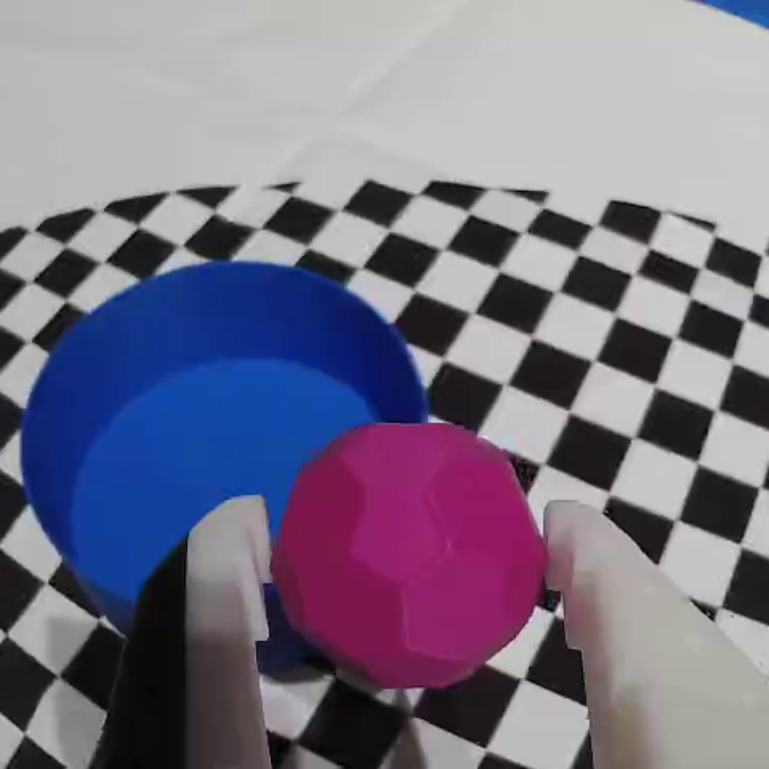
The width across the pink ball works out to 38 mm.
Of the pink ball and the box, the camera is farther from the box.
